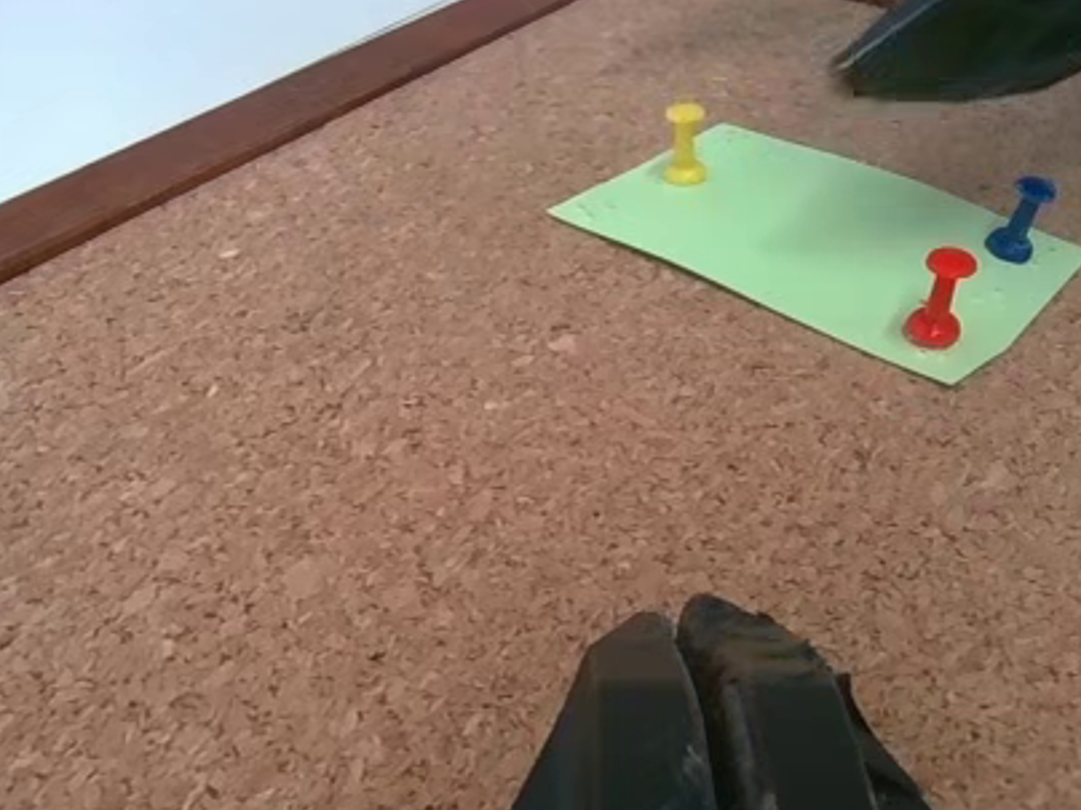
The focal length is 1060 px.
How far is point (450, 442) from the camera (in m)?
0.136
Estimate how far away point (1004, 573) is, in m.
0.122
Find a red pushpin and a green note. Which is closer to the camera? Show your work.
Red pushpin: at (932, 327), depth ≈ 15.3 cm
Green note: at (825, 239), depth ≈ 17.4 cm
Depths: 15.3 < 17.4
Answer: red pushpin
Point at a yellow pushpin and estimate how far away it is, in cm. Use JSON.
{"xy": [689, 172], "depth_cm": 18.7}
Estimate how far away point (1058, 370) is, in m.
0.151
